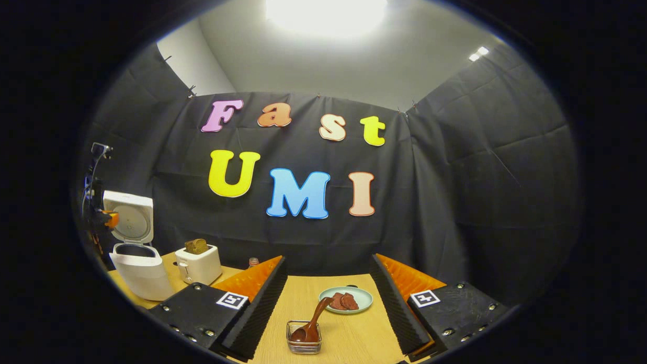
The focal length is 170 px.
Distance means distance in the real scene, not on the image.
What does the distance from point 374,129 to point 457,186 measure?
0.742 m

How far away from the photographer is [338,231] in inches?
35.25

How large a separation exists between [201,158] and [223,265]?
2.515ft

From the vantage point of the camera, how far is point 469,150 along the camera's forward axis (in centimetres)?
63.9

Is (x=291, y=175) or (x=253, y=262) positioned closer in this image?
(x=253, y=262)

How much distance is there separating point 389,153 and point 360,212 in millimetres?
509

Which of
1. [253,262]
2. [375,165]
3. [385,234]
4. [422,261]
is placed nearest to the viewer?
[253,262]

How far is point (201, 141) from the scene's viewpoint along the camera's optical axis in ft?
2.935

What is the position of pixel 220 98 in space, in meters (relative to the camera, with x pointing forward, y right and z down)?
(1.001, -0.835, -0.775)

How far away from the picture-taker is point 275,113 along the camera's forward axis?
1.047 meters

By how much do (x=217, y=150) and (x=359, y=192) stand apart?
3.063 feet

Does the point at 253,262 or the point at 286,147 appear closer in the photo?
the point at 253,262

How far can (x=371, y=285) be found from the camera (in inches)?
23.11

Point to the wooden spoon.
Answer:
(312, 325)

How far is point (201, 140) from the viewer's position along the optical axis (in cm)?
89.7

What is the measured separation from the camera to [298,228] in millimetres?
878

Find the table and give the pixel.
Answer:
(353,336)

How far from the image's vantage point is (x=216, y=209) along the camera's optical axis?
2.730 feet

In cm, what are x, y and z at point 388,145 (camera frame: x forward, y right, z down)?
(111.8, 46.6, -30.3)
